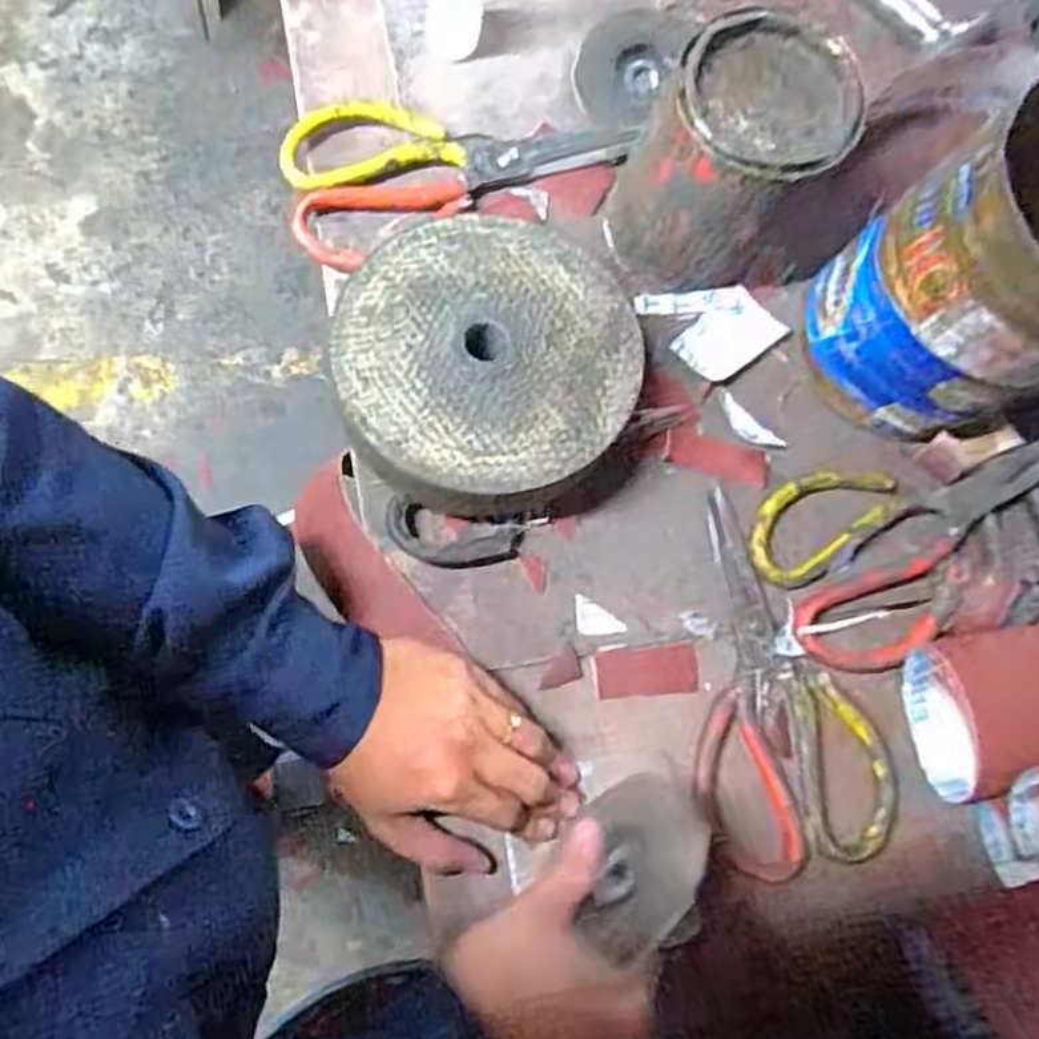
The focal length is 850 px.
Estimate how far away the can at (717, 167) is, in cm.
46.0
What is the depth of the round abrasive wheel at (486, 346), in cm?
47.3
